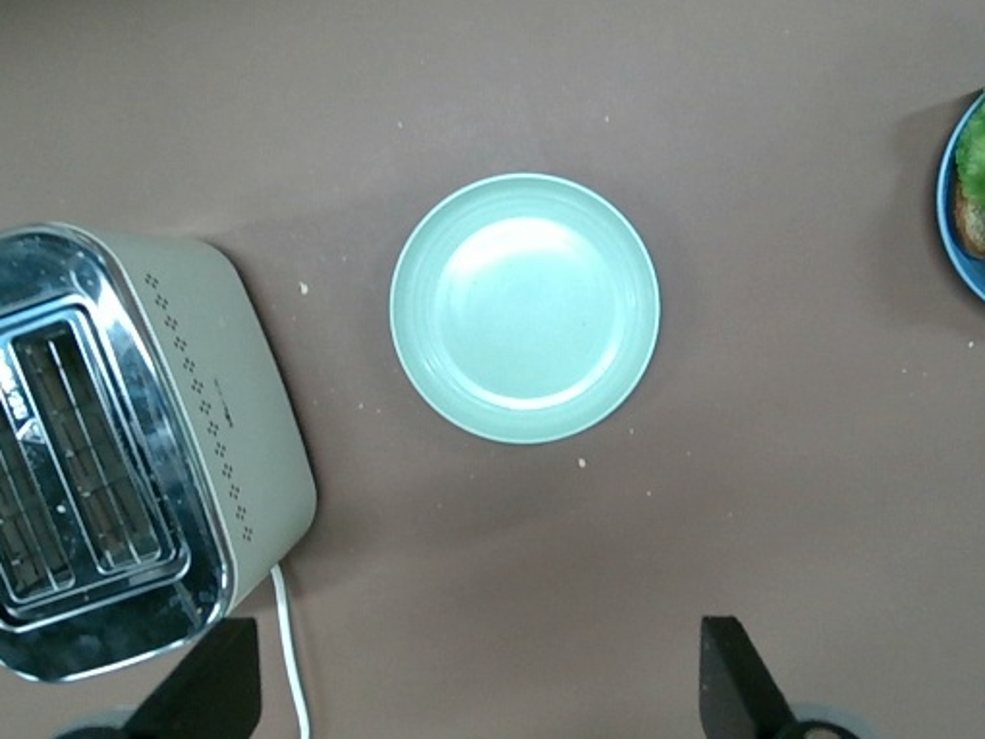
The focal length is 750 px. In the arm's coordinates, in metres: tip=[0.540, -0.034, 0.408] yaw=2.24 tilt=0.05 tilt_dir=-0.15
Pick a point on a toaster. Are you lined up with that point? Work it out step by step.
Toaster: at (109, 471)
Going straight down, the gripper lands at: (534, 366)
Offset right in the image ~ -0.246 m
Offset up in the image ~ -0.036 m
Image right, in the arm's axes = (cos(yaw), sin(yaw)) = (cos(2.24), sin(2.24)) = (-0.620, 0.784)
Image up, in the arm's axes = (-sin(yaw), cos(yaw)) = (-0.784, -0.620)
Move = offset right * image right + offset up * image up = -0.246 * (-0.620, 0.784) + (-0.036) * (-0.784, -0.620) = (0.181, -0.171) m
Target = tip + move = (0.540, -0.034) + (0.181, -0.171) = (0.721, -0.205) m
Length of the move = sqrt(0.181**2 + (-0.171)**2) = 0.249 m
Lined up (within 0.02 m)? 0.249 >= 0.02, so no
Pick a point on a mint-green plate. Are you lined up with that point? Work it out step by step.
Mint-green plate: at (526, 298)
Going straight down, the gripper lands at: (534, 366)
Offset right in the image ~ -0.005 m
Offset up in the image ~ 0.053 m
Image right, in the arm's axes = (cos(yaw), sin(yaw)) = (cos(2.24), sin(2.24)) = (-0.620, 0.784)
Image up, in the arm's axes = (-sin(yaw), cos(yaw)) = (-0.784, -0.620)
Move = offset right * image right + offset up * image up = -0.005 * (-0.620, 0.784) + 0.053 * (-0.784, -0.620) = (-0.038, -0.037) m
Target = tip + move = (0.540, -0.034) + (-0.038, -0.037) = (0.502, -0.071) m
Length of the move = sqrt((-0.038)**2 + (-0.037)**2) = 0.053 m
Lined up (within 0.02 m)? 0.053 >= 0.02, so no
